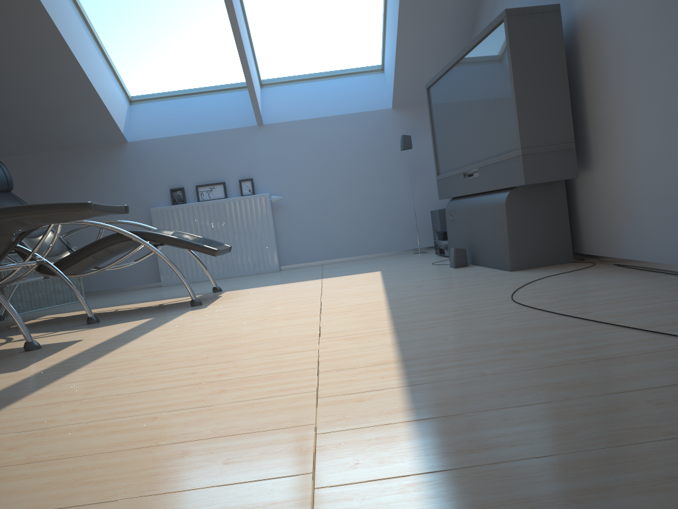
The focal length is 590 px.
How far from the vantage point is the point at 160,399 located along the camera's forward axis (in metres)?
1.65

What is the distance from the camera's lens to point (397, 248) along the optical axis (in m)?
6.10

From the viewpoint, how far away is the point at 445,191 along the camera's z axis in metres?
4.67

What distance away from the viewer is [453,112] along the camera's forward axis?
4.27 meters

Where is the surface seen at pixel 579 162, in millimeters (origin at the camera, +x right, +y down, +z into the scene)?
(1409, -542, 3446)

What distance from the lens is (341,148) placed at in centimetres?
603

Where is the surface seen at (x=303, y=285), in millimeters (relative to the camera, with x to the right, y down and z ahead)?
(-255, 226, 4224)

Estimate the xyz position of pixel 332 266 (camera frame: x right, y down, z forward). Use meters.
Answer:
(-0.07, 0.12, 5.67)

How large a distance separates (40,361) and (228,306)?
4.06 ft

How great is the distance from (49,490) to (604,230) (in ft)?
9.81

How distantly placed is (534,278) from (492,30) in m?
1.47

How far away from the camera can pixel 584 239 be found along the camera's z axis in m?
3.51

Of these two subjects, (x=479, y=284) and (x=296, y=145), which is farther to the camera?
(x=296, y=145)

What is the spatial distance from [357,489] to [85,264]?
357 centimetres

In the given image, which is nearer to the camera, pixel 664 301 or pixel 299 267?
pixel 664 301

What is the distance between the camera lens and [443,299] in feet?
9.04

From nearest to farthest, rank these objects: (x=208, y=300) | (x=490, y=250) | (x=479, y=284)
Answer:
(x=479, y=284) < (x=490, y=250) < (x=208, y=300)

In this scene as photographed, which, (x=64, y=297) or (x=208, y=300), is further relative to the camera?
(x=64, y=297)

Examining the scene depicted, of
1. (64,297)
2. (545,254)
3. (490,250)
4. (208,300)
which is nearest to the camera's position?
(545,254)

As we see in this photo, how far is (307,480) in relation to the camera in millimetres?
1001

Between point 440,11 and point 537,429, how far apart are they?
455 centimetres

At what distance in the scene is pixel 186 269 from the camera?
594cm

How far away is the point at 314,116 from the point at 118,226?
230 centimetres
